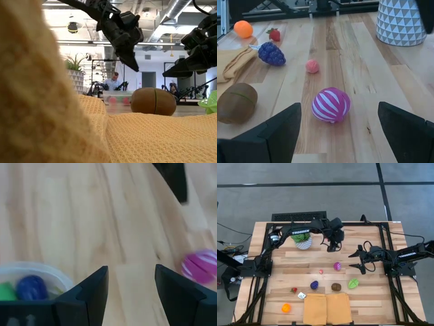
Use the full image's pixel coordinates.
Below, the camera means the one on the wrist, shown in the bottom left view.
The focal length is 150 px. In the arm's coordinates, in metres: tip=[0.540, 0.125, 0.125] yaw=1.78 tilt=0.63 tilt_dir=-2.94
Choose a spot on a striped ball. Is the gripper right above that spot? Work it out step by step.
Striped ball: at (202, 266)
Where the gripper would land: (124, 280)
Error right in the image ~ 0.099 m
Error up in the image ~ 0.015 m
Image right, in the arm's axes = (cos(yaw), sin(yaw)) = (cos(1.78), sin(1.78)) = (-0.208, 0.978)
Image up, in the arm's axes = (-sin(yaw), cos(yaw)) = (-0.978, -0.208)
Move = error right * image right + error up * image up = 0.099 * (-0.208, 0.978) + 0.015 * (-0.978, -0.208) = (-0.035, 0.094) m
New position = tip + move = (0.540, 0.125) + (-0.035, 0.094) = (0.505, 0.219) m
Distance to move = sqrt((-0.035)**2 + 0.094**2) = 0.100 m
Lined up (within 0.02 m)? 0.100 >= 0.02, so no
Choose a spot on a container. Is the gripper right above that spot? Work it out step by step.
Container: at (21, 269)
Where the gripper would land: (124, 280)
Error right in the image ~ -0.129 m
Error up in the image ~ 0.011 m
Image right, in the arm's axes = (cos(yaw), sin(yaw)) = (cos(1.78), sin(1.78)) = (-0.208, 0.978)
Image up, in the arm's axes = (-sin(yaw), cos(yaw)) = (-0.978, -0.208)
Move = error right * image right + error up * image up = -0.129 * (-0.208, 0.978) + 0.011 * (-0.978, -0.208) = (0.016, -0.128) m
New position = tip + move = (0.540, 0.125) + (0.016, -0.128) = (0.556, -0.003) m
Distance to move = sqrt(0.016**2 + (-0.128)**2) = 0.129 m
Lined up (within 0.02 m)? 0.129 >= 0.02, so no
